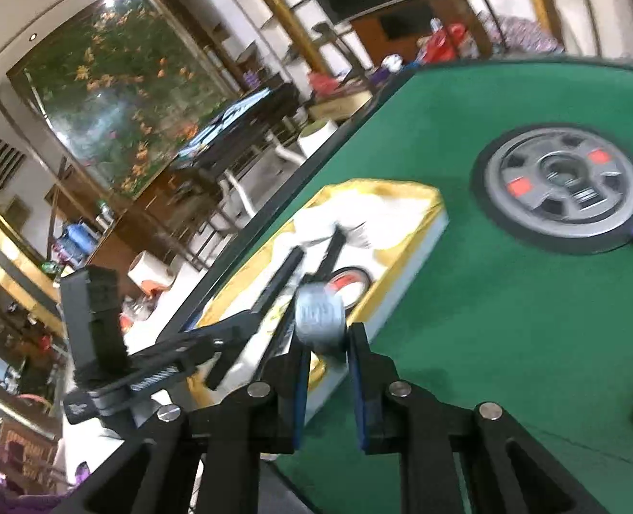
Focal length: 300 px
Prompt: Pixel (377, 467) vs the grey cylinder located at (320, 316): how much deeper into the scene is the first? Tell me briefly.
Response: Pixel (377, 467) sits deeper in the scene than the grey cylinder located at (320, 316), by 73 millimetres.

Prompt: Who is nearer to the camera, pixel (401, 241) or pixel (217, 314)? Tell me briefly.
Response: In the comparison between pixel (401, 241) and pixel (217, 314), the closer to the camera is pixel (401, 241).

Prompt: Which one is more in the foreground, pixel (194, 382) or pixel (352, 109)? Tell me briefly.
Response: Between pixel (352, 109) and pixel (194, 382), the nearer to the camera turns out to be pixel (194, 382).

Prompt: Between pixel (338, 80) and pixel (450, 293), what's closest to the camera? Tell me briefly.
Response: Comparing pixel (338, 80) with pixel (450, 293), the nearer to the camera is pixel (450, 293).

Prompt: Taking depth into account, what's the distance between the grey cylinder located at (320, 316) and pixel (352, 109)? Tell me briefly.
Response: The distance of the grey cylinder located at (320, 316) from pixel (352, 109) is about 2600 millimetres.

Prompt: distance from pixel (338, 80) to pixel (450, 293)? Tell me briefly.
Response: The straight-line distance between pixel (338, 80) and pixel (450, 293) is 2785 millimetres.

